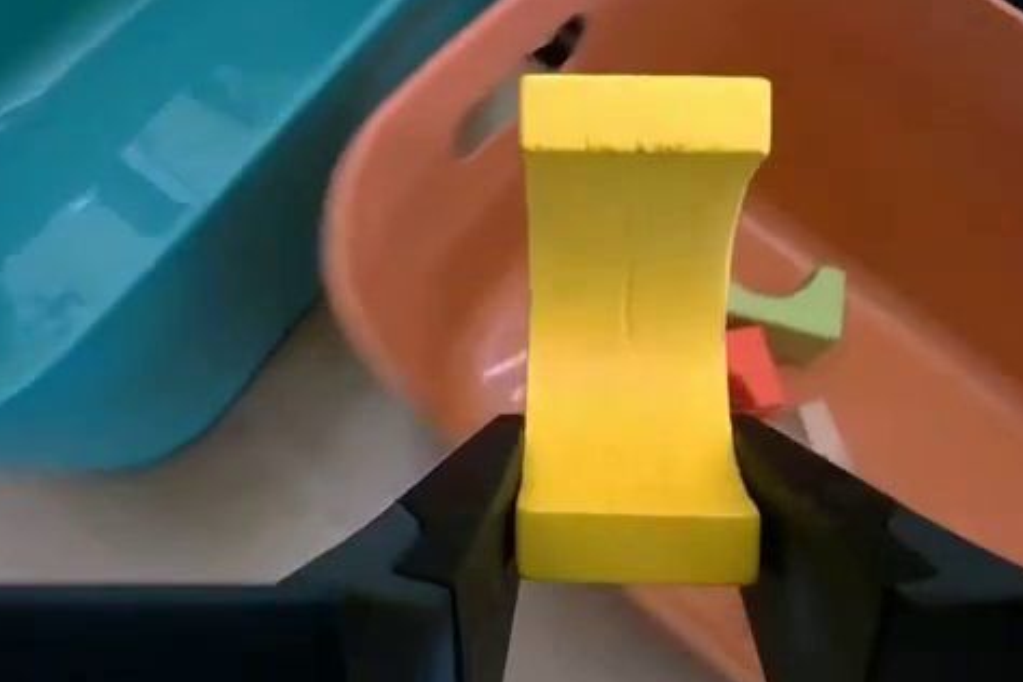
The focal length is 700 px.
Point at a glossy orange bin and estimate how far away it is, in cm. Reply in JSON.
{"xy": [1019, 199], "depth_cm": 22.2}
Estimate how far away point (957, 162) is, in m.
0.23
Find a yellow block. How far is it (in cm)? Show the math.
Position in the image: (646, 145)
Endpoints: (640, 580), (645, 77)
Size in the image = sqrt((645 - 640)^2 + (580 - 77)^2) = 503 px
Physical size: about 6.1 cm
Depth = focal length * physical size / size in the image = 700 * 6.1 / 503 = 8.5 cm
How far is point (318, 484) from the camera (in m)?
0.24
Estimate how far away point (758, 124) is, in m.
0.09
